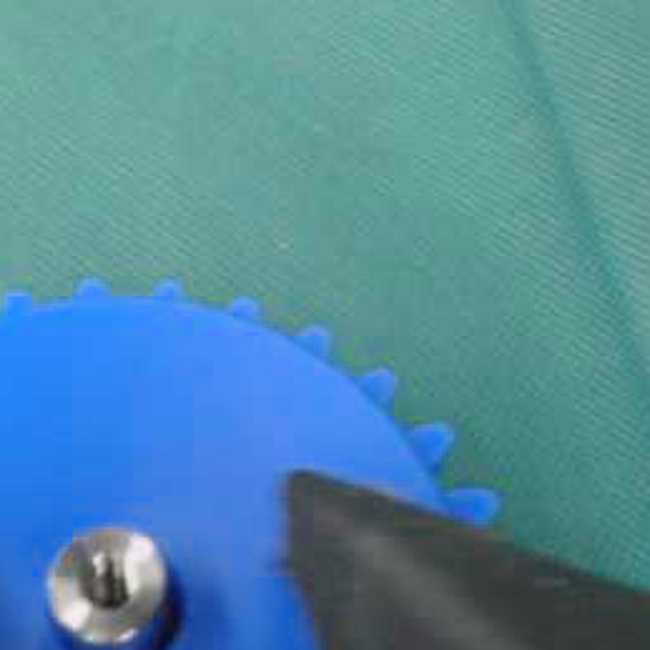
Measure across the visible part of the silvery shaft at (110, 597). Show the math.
Real size ≈ 1.1 cm
Opposite edges: (48, 607), (173, 589)
Apparent size = √((173 − 48)² + (607 − 589)²) = 126 px
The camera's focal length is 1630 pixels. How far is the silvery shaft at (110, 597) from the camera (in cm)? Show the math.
Distance = focal length × real size ÷ apparent size = 1630 × 1.1 ÷ 126 = 14.2 cm
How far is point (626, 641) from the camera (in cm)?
10.5
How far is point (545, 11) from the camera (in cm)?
22.4
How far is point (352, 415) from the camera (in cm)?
16.4
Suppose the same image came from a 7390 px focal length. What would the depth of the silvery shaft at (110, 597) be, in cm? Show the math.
Distance = focal length × real size ÷ apparent size = 7390 × 1.1 ÷ 126 = 64.5 cm
